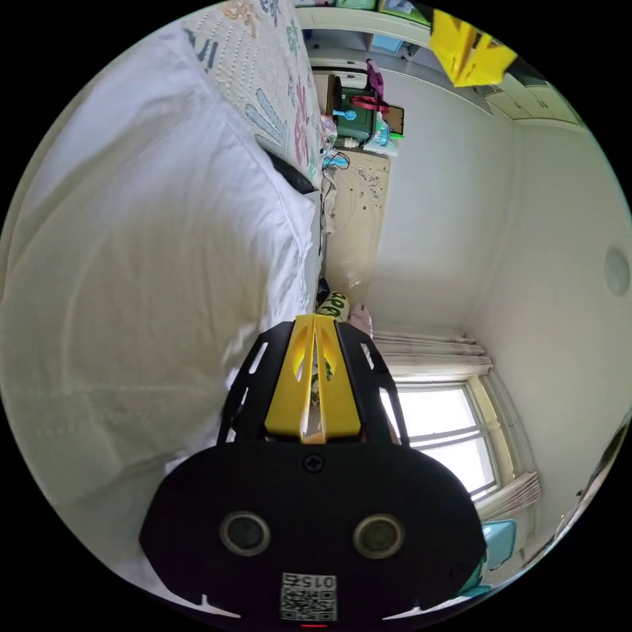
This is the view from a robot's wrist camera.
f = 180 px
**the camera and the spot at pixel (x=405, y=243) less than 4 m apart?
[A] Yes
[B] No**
[A] Yes

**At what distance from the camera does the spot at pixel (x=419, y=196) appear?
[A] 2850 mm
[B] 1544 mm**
[B] 1544 mm

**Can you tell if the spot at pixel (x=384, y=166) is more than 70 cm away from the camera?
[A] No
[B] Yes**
[B] Yes

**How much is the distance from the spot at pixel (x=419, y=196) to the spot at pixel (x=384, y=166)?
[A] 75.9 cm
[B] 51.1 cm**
[B] 51.1 cm

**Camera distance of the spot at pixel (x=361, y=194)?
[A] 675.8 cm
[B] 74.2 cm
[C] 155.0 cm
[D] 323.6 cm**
[C] 155.0 cm

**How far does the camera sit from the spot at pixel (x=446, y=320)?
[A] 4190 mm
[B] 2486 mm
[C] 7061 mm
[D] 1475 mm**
[B] 2486 mm

